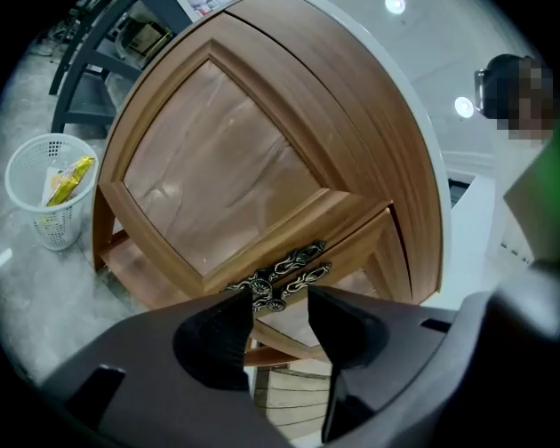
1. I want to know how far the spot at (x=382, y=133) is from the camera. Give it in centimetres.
8.8 cm
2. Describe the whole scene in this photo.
A wooden cabinet with framed doors and ornate dark metal handles fills the middle of the view, with the dark jaws of a gripper in front of it. A white perforated basket stands on a grey floor to the left, near some dark furniture. Lights show in the upper right, and a blurred-out patch covers part of the right side.
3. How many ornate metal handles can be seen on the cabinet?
Two ornate metal handles can be seen on the cabinet.
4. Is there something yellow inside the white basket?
Yes, there is a yellow item inside the white basket.
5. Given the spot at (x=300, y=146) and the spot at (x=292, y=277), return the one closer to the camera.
The spot at (x=300, y=146)
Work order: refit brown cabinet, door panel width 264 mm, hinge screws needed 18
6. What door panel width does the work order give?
The work order gives a door panel width of 264 mm.
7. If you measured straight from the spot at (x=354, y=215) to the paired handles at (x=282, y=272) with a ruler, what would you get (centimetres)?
9.1 cm
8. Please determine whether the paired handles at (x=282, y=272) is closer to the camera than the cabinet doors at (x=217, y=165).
No
